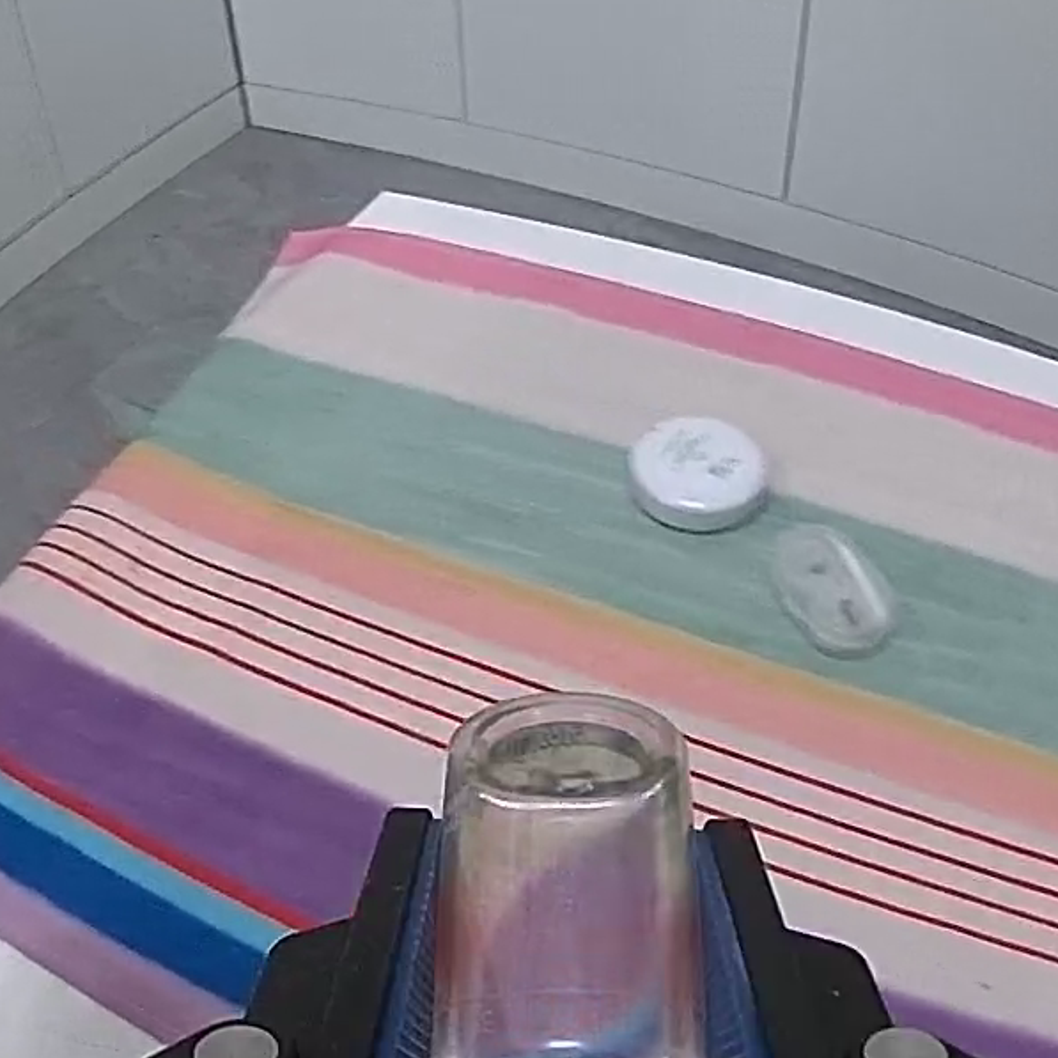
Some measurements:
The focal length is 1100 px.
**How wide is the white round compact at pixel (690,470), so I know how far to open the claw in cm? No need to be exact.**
6

